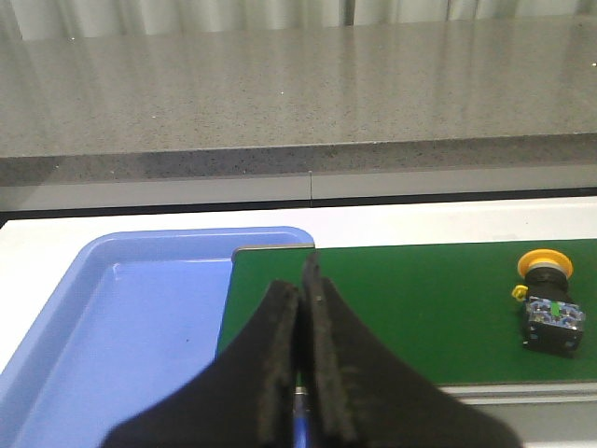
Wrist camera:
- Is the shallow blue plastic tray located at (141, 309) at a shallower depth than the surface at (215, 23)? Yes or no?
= Yes
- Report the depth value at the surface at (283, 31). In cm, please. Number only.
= 104.2
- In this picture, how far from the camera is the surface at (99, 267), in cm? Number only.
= 50.7
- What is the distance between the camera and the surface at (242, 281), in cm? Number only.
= 39.7
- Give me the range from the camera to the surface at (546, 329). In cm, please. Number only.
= 31.9
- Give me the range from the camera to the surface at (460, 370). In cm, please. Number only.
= 32.0
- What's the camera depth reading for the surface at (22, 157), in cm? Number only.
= 55.8
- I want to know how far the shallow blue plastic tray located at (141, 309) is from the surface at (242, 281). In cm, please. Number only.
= 14.0
